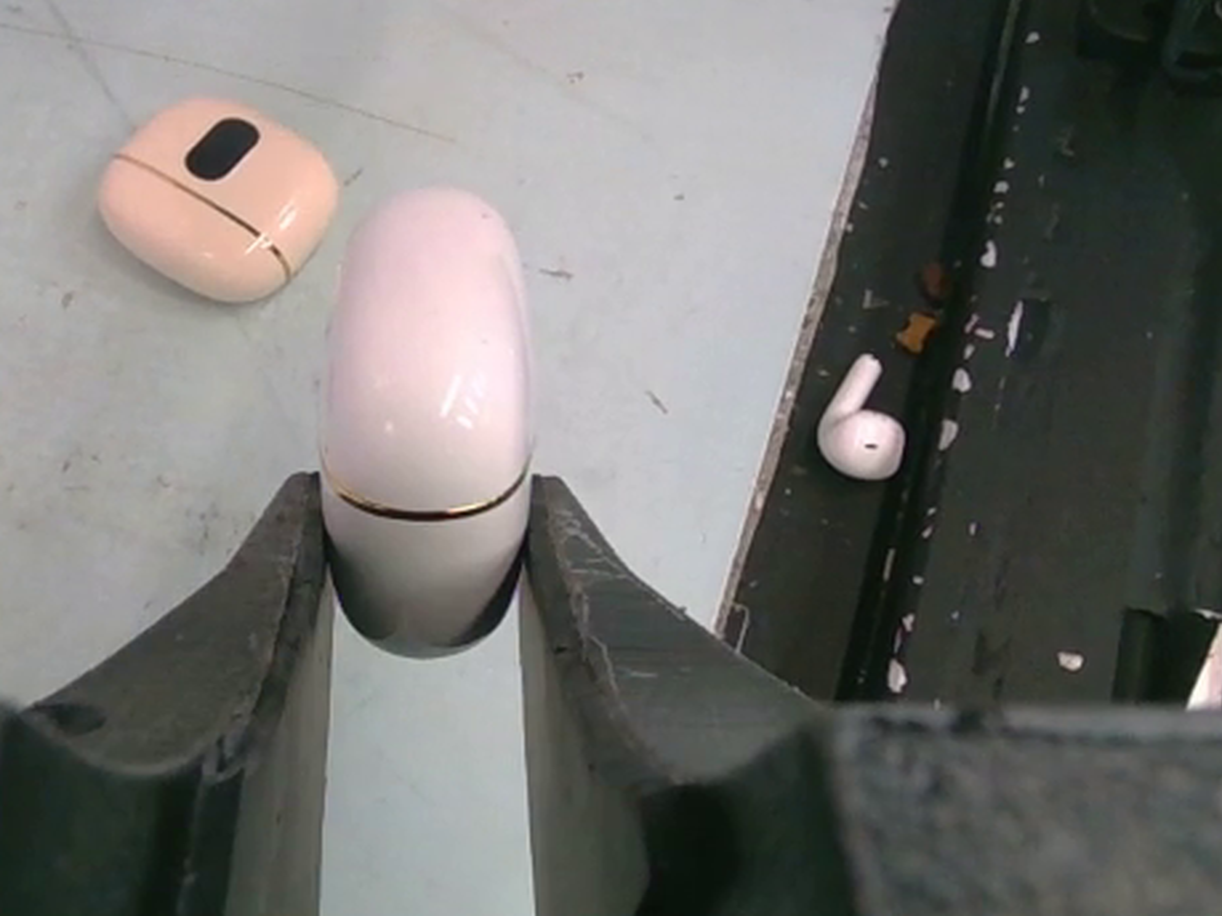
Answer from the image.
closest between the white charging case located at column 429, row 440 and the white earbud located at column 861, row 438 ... The white charging case
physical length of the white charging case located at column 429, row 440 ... 5.3 cm
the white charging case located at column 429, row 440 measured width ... 2.1 cm
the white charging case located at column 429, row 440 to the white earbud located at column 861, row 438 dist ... 16.6 cm
